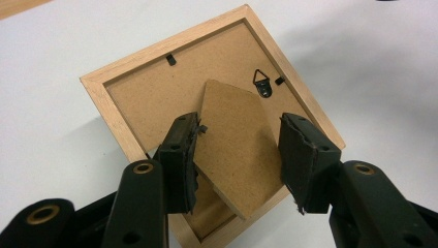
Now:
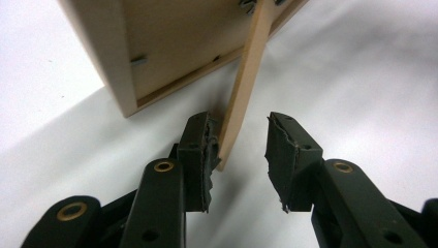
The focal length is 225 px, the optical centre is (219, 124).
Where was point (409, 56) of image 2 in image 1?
[430, 129]
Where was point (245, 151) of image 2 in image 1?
hidden
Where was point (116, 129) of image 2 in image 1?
hidden
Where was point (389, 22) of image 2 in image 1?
[413, 89]
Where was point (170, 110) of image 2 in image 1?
hidden
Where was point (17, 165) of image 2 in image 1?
hidden
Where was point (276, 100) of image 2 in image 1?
hidden
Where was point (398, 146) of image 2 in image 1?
hidden
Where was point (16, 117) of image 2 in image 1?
[67, 169]
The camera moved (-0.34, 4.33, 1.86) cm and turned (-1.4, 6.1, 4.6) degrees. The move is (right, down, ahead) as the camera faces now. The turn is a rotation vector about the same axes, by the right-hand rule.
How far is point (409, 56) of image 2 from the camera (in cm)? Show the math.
In image 1: (430, 129)
Lens distortion: small
With the camera's turn undone = (430, 129) rotated by (1.4, -6.1, -4.6) degrees = (389, 109)
Parallax in y = 109 − 56 = 53 px
Pixels from centre = 109 − 124 = -15 px
Depth = (focal length × move down − pixels from centre × move ahead) ÷ parallax = (225 × 4.33 − (-15) × 1.86) ÷ 53 = (974.25 − (-27.9)) ÷ 53 = 1002.15 ÷ 53 = 18.9 cm
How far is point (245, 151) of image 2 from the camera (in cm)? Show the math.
In image 1: hidden, so can't triangulate
Estimated depth ≈ 13.4 cm
